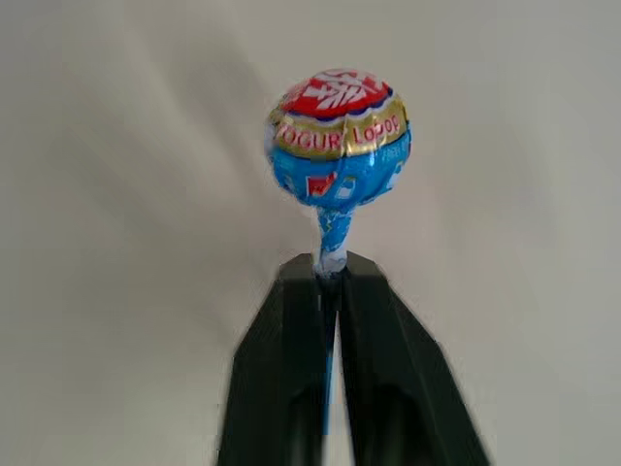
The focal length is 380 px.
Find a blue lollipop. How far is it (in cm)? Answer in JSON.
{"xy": [337, 133], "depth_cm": 7.2}
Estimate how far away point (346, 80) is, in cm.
7.6
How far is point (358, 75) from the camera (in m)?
0.077
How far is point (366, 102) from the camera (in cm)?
7.4
